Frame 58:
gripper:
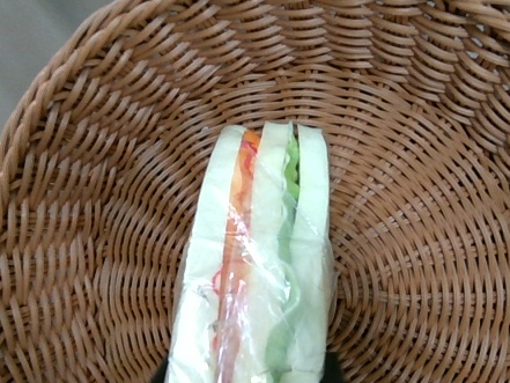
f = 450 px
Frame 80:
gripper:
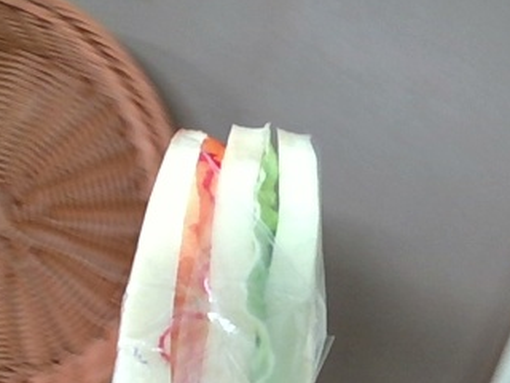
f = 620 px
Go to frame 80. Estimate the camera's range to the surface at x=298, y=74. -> Maybe 39.6 cm.
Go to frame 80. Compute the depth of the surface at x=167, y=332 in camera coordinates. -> I'd estimate 12.7 cm.
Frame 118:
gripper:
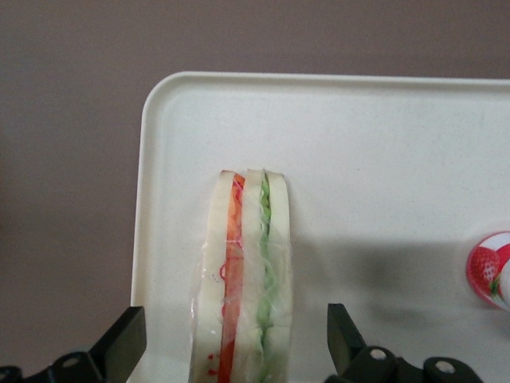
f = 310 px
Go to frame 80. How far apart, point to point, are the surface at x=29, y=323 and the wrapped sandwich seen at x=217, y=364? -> Roughly 32.9 cm.
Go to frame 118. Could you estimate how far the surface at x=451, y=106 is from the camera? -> The camera is 20.3 cm from the surface at x=451, y=106.
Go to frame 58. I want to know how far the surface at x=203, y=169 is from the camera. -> 22.5 cm from the camera.
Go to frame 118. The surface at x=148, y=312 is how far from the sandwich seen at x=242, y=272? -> 12.5 cm or so.
